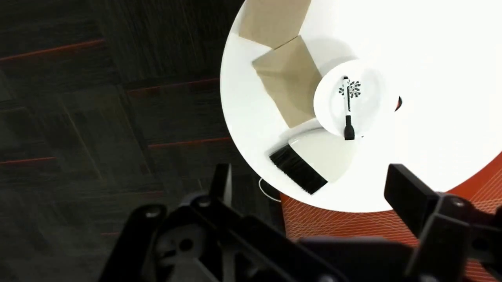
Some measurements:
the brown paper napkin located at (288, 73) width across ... 105 millimeters
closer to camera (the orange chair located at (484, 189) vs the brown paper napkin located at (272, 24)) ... The brown paper napkin
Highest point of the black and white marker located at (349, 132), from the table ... 76 millimeters
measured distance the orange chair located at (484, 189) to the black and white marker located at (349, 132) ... 646 millimeters
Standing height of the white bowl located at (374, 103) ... 66 millimeters
